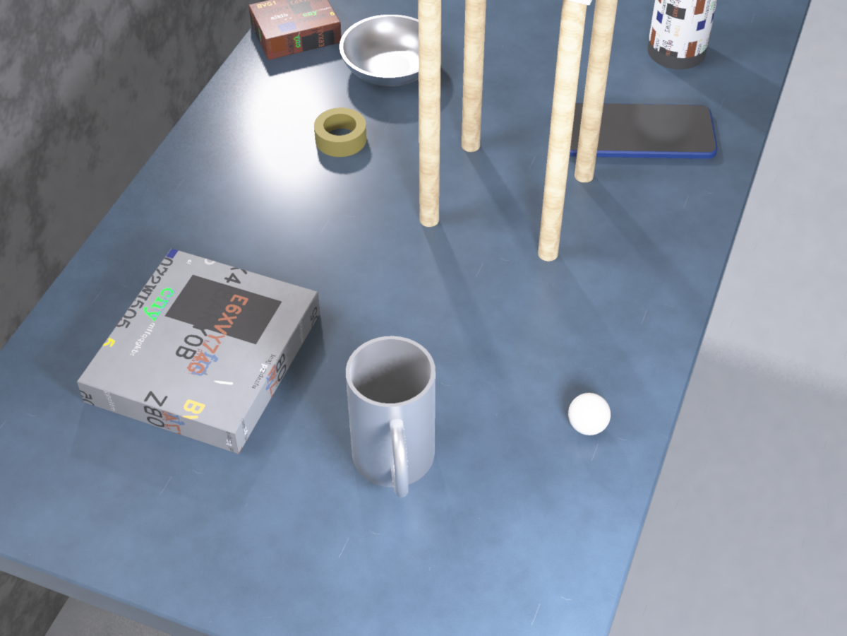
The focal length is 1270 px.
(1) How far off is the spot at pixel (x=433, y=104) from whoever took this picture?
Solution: The depth is 1058 mm.
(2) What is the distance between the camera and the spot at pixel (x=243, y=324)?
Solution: Around 1054 mm.
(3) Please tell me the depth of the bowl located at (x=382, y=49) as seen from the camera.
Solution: Its depth is about 1329 mm.
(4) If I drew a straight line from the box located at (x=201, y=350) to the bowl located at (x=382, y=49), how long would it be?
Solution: I'd say 446 mm.
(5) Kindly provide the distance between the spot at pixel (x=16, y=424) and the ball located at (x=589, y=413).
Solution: My estimate is 460 mm.
